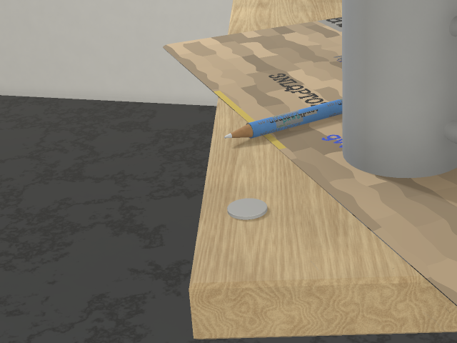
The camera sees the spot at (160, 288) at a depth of 206.9 cm.
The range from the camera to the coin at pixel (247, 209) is 39.9 cm.
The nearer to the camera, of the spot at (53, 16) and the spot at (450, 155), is the spot at (450, 155).
